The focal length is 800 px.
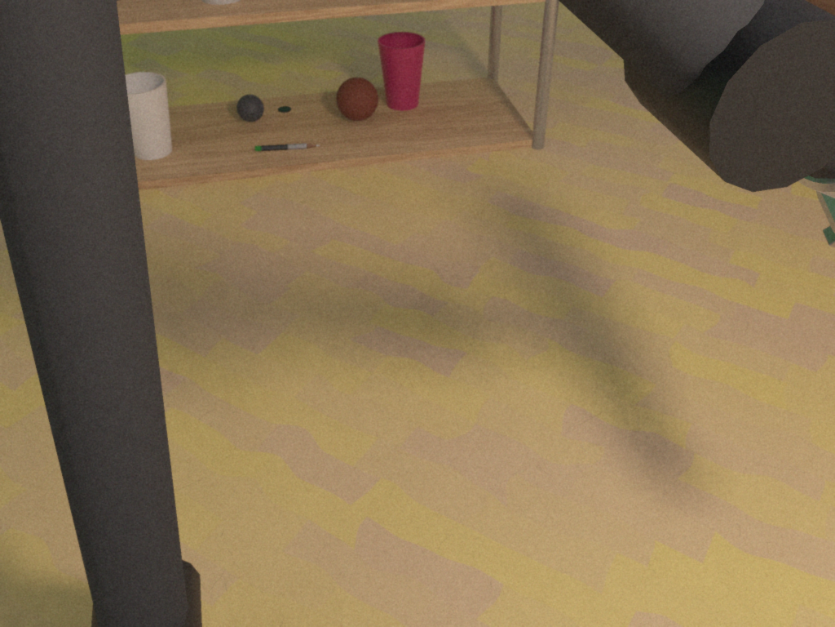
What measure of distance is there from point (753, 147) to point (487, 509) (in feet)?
1.581

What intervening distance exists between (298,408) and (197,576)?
30.2 centimetres

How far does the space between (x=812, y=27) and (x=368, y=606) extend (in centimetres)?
52.1

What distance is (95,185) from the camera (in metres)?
0.280

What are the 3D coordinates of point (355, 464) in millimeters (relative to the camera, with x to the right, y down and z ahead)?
(-58, 141, 747)

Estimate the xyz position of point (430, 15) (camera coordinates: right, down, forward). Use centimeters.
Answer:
(2.9, -63.0, 169.9)

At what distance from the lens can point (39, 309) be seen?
0.305 meters

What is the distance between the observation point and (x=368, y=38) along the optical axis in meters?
1.596

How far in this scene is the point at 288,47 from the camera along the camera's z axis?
1.561 metres

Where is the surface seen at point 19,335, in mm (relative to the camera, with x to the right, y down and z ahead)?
(-444, 24, 894)

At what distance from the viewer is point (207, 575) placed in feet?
2.154

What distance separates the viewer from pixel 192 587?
0.495 meters

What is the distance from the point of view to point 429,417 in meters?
0.793

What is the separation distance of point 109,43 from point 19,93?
0.032m

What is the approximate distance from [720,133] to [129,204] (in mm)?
215

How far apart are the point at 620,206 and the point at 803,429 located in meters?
0.422

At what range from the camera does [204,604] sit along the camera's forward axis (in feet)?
2.089

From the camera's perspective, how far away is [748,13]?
0.274m

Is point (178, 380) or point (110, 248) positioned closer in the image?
point (110, 248)

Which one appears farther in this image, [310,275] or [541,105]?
[541,105]

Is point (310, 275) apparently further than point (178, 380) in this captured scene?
Yes

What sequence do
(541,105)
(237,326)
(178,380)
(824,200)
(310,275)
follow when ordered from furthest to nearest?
(541,105) > (310,275) > (237,326) > (178,380) > (824,200)

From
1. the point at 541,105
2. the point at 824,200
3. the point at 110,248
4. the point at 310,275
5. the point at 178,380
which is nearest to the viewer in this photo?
the point at 110,248
